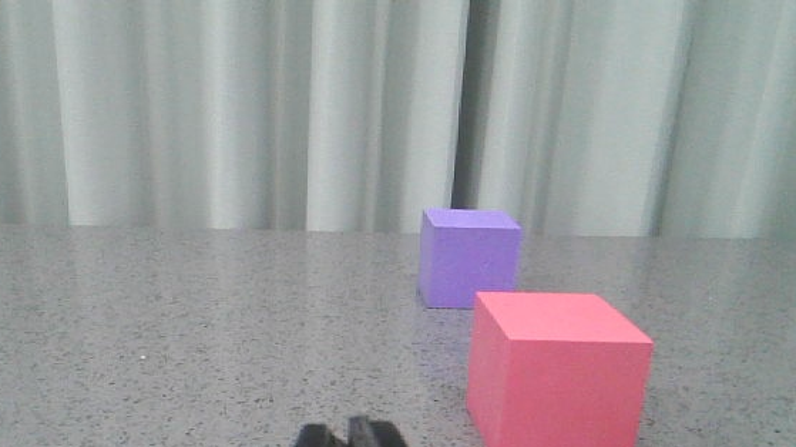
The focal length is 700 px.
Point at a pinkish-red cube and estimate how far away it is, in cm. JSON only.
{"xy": [560, 363], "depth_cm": 28.9}
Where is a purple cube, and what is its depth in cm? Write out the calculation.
Location: (467, 245)
Edges: (421, 257), (518, 260)
Size in pixels = √((518 - 421)² + (260 - 257)²) = 97 px
True size ≈ 6.8 cm
Distance = focal length × true size / size in pixels = 700 × 6.8 / 97 = 49.1 cm
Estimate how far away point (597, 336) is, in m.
0.289
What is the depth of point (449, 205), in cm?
71.9
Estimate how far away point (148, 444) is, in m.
0.312
